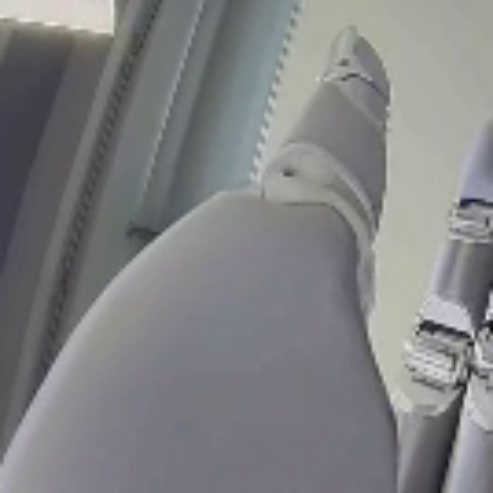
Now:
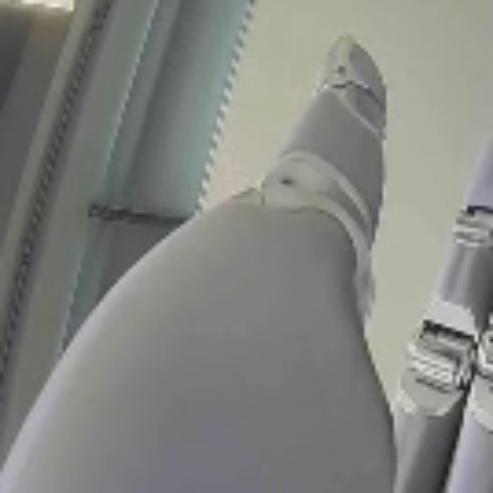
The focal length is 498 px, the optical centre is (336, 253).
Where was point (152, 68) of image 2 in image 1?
[191, 91]
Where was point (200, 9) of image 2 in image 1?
[239, 33]
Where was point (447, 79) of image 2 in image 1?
[488, 106]
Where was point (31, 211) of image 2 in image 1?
[71, 233]
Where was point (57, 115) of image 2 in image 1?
[97, 138]
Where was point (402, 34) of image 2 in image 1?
[444, 61]
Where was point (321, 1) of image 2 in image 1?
[362, 27]
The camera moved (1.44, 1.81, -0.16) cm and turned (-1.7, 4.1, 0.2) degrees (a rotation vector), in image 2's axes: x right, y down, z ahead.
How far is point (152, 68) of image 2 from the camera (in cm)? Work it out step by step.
In image 1: (191, 91)
Lens distortion: too large to triangulate
Estimated depth ≈ 199.7 cm
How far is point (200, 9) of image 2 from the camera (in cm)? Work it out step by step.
In image 1: (239, 33)
Lens distortion: too large to triangulate
Estimated depth ≈ 194.0 cm
